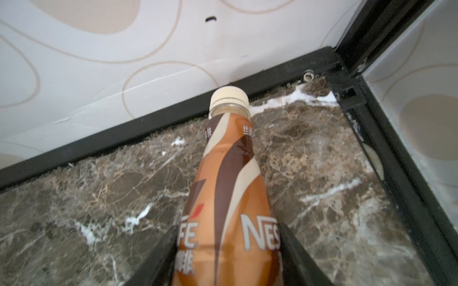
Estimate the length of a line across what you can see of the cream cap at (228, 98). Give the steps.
Physical size ≈ 2.7 cm
Endpoints: (210, 98), (248, 99)
Size in pixels = √((248 − 210)² + (99 − 98)²) = 38 px
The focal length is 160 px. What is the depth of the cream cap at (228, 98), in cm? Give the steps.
Depth = focal length × physical size ÷ size in pixels = 160 × 2.7 ÷ 38 = 11.4 cm
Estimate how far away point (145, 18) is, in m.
0.104
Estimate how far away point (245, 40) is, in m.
0.140
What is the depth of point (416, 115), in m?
0.156
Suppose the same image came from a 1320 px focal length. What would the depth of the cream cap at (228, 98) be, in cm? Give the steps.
Depth = focal length × physical size ÷ size in pixels = 1320 × 2.7 ÷ 38 = 93.8 cm
